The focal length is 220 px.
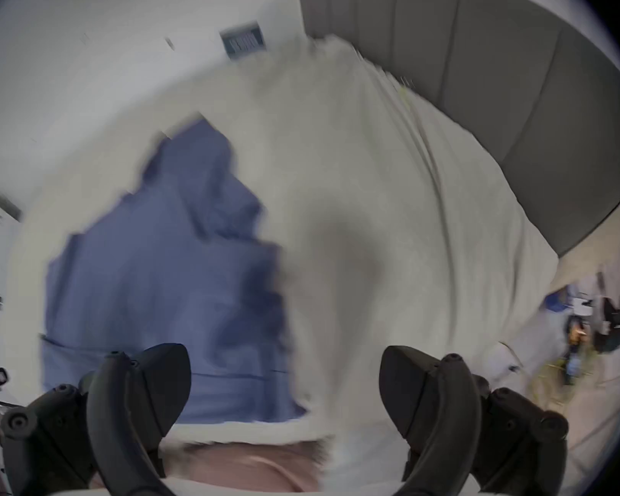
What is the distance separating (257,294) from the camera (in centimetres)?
23.7

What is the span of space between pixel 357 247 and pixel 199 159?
0.959 feet

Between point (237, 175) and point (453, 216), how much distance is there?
0.308 metres

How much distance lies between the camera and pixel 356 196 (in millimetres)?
270

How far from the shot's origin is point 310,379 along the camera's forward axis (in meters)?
0.204

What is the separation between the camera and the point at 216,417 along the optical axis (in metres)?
0.188

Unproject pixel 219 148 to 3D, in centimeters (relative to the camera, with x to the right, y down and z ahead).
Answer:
(-15.4, -17.4, 32.8)

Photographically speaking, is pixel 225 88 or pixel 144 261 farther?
pixel 225 88

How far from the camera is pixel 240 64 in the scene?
22.39 inches

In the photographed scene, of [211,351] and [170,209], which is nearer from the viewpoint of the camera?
[211,351]

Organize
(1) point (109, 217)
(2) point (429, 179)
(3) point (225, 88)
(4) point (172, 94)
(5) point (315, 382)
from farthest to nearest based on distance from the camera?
(4) point (172, 94) → (3) point (225, 88) → (1) point (109, 217) → (2) point (429, 179) → (5) point (315, 382)

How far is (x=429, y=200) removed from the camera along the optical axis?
25.1 cm

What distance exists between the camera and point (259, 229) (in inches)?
10.71

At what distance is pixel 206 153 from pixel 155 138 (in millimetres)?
256

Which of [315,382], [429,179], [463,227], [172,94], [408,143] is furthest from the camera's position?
[172,94]

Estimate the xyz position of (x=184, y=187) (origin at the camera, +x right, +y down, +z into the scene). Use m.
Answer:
(-0.200, -0.097, 0.299)

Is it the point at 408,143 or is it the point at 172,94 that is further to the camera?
the point at 172,94

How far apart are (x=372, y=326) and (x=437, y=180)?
20.6 centimetres

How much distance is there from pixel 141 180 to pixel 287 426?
482 millimetres

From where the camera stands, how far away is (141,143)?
417 millimetres

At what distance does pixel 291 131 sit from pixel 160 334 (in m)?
0.366

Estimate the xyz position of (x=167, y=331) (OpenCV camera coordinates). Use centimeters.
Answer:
(-17.9, 10.8, 22.3)

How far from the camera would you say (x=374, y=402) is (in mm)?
193
